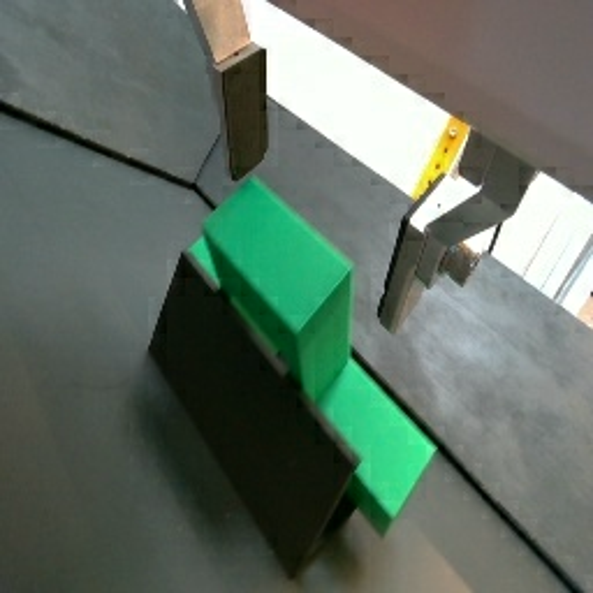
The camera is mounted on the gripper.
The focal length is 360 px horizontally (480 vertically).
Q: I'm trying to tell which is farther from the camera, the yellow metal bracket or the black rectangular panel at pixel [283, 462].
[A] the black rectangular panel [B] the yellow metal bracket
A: B
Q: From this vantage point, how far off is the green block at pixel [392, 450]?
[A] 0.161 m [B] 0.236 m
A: A
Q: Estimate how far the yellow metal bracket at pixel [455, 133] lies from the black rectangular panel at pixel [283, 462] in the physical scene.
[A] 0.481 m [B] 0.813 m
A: A
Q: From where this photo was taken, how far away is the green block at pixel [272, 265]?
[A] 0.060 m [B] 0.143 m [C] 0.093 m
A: B
